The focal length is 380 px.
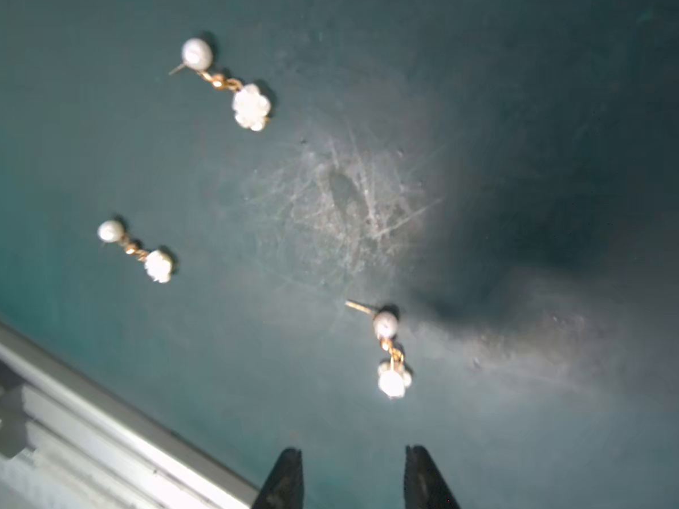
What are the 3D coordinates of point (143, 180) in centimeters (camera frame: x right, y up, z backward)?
(-7.3, 2.6, -14.3)

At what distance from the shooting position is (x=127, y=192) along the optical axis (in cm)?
14.8

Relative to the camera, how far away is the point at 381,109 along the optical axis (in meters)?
0.11

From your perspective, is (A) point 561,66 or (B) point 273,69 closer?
(A) point 561,66

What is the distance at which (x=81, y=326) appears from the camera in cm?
18.9

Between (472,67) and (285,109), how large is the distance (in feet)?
0.17

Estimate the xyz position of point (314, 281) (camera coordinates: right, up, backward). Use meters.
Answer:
(-0.008, -0.009, -0.133)

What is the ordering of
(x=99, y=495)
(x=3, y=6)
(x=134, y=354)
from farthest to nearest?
1. (x=99, y=495)
2. (x=134, y=354)
3. (x=3, y=6)

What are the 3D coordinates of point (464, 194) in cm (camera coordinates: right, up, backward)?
(3.5, 1.6, -10.6)

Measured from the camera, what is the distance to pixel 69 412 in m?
0.21

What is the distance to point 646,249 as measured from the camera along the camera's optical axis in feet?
0.32

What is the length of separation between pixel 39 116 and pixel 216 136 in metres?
0.08

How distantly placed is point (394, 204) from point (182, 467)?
0.17 m

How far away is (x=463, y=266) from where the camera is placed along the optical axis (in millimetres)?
114

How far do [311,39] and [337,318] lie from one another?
0.269 ft

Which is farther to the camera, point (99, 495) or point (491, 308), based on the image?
point (99, 495)

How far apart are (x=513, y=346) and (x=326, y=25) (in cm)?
10.2

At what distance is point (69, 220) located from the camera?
16.5cm

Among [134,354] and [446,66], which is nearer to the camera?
[446,66]

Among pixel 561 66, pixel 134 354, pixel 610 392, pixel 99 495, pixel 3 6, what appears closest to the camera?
pixel 561 66

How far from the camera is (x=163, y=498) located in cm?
21.1

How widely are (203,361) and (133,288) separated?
1.67 inches

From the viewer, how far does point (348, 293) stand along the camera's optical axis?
13.0 cm
